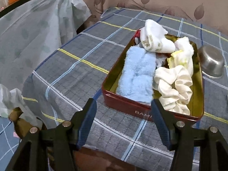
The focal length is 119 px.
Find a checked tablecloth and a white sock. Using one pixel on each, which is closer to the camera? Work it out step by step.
Checked tablecloth: pixel (79, 70), depth ≈ 27.8 cm
White sock: pixel (154, 40), depth ≈ 21.0 cm
Comparison: 21.0 < 27.8
Answer: white sock
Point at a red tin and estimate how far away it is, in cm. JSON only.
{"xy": [145, 110], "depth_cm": 17.6}
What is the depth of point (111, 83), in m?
0.230
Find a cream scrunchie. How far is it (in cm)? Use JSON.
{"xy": [174, 87], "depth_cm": 19.8}
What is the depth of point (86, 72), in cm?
27.3
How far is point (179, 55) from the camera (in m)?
0.225
